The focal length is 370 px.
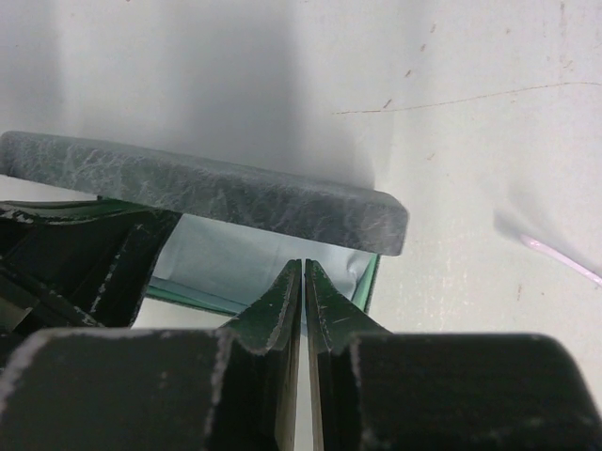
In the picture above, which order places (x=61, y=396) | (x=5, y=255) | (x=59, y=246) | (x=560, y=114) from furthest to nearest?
(x=560, y=114), (x=59, y=246), (x=5, y=255), (x=61, y=396)

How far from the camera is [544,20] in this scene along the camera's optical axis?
7.46 inches

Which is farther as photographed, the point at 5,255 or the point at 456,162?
the point at 456,162

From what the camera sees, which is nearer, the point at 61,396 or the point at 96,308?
the point at 61,396

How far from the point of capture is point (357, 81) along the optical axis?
202 mm

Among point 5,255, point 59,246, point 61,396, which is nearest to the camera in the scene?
point 61,396

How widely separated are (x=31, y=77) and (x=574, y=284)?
33.9 cm

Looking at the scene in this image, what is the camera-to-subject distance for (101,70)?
0.218 metres

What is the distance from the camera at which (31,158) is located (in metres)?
0.136

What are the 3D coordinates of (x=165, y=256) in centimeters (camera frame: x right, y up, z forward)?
(-8.4, -1.7, 22.0)

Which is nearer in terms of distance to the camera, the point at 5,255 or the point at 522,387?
the point at 522,387

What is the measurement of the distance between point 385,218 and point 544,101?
137 mm

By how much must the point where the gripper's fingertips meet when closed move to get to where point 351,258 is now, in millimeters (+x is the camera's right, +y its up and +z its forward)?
(27, 0, 54)

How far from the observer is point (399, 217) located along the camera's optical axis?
0.126 m

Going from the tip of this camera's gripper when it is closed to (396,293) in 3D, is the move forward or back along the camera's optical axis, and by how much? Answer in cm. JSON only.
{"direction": "forward", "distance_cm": 6.0}

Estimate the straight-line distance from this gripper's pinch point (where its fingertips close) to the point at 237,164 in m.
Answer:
0.088

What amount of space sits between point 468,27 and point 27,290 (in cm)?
23.3

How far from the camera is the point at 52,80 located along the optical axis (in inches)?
8.72

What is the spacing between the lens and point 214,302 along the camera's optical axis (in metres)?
0.211

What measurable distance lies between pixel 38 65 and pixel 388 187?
223 millimetres

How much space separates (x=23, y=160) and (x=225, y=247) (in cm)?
10.5

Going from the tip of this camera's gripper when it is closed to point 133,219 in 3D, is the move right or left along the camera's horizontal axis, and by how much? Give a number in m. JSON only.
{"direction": "left", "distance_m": 0.083}

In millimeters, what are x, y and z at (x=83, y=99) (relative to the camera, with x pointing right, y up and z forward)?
(-134, 78, 220)

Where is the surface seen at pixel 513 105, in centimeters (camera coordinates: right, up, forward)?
(11.1, 6.5, 19.5)

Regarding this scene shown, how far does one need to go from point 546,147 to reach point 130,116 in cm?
23.6

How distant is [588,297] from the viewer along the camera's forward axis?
0.650 ft

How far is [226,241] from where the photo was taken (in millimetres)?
215
